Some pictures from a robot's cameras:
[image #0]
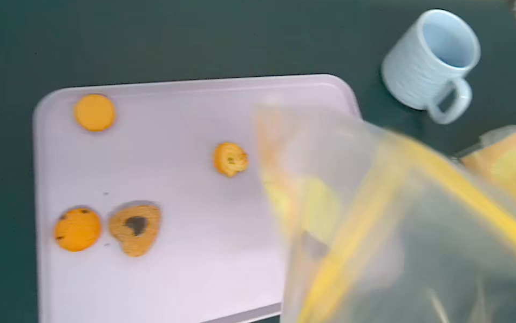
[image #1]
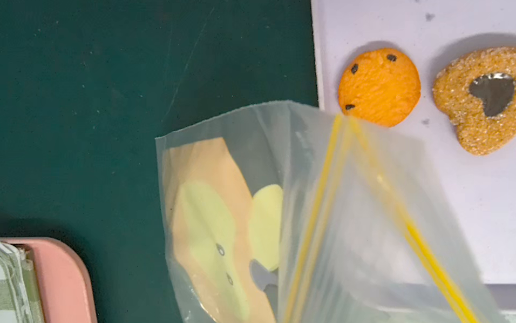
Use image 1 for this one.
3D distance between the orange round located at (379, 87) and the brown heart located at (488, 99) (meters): 0.053
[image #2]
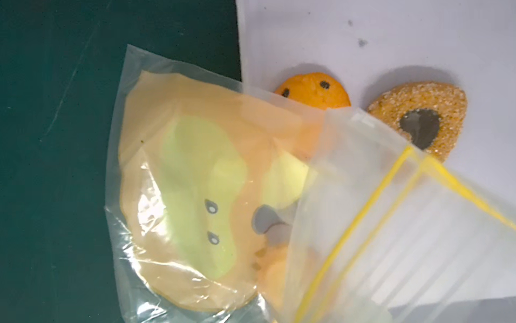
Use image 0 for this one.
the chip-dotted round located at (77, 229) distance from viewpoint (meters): 0.366
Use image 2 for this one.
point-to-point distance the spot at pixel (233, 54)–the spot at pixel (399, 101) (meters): 0.083
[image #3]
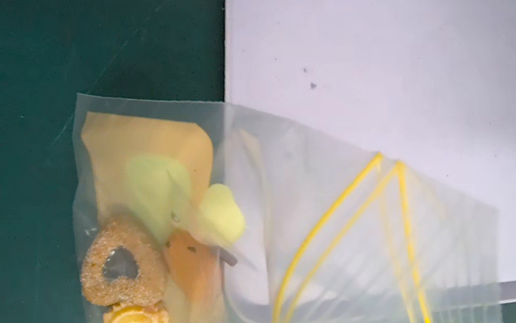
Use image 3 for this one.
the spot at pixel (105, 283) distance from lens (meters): 0.203
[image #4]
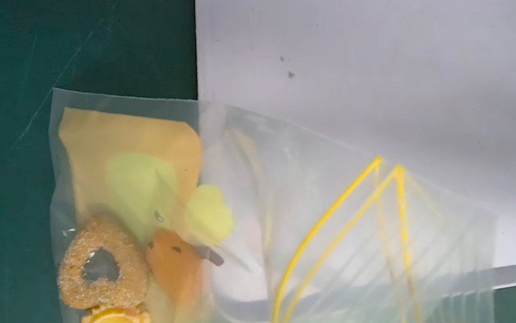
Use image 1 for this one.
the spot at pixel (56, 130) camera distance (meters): 0.262
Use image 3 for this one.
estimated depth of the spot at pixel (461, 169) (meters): 0.269
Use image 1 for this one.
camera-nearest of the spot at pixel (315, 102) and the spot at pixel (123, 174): spot at pixel (315, 102)
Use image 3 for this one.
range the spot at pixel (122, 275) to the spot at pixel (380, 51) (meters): 0.211
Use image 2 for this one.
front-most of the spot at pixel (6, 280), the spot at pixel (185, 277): spot at pixel (185, 277)
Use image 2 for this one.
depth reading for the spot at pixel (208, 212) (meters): 0.164
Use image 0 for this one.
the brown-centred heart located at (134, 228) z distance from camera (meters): 0.374
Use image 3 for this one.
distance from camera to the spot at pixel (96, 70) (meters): 0.217
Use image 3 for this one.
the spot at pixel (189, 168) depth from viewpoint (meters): 0.218
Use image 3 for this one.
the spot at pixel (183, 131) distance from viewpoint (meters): 0.221
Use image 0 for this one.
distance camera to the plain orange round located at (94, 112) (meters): 0.419
